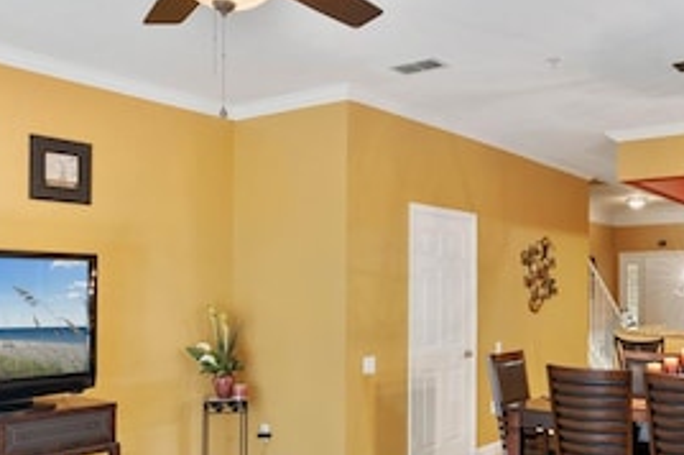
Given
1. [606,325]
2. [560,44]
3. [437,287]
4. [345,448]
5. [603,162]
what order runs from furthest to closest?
[606,325], [603,162], [437,287], [345,448], [560,44]

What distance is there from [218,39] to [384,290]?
2.03 metres

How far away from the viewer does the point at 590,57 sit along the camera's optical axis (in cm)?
431

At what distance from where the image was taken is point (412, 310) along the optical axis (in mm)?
5577

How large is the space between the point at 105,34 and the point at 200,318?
2.03 metres

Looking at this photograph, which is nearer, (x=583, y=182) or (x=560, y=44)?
(x=560, y=44)

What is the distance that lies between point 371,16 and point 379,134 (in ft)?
8.12

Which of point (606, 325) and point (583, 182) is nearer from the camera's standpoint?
point (583, 182)

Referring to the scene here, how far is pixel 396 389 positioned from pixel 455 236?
4.53 ft

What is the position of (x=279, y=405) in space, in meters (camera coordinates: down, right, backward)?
(1.26, -0.42, -5.30)

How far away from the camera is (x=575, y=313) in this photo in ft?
25.1

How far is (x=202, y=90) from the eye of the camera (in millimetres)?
5342

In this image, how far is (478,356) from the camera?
20.5 ft

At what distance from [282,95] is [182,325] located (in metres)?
1.73

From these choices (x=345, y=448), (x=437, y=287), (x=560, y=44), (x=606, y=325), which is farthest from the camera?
(x=606, y=325)

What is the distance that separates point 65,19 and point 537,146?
13.6 feet

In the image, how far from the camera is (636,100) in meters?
5.18

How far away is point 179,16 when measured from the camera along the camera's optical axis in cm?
312

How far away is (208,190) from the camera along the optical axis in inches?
219

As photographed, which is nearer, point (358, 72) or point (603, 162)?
point (358, 72)

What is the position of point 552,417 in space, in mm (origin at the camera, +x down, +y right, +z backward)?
(1085, 1206, -4108)

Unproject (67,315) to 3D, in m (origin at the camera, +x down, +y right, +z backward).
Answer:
(0.51, -1.51, -4.36)

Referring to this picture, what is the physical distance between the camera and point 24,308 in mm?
4180
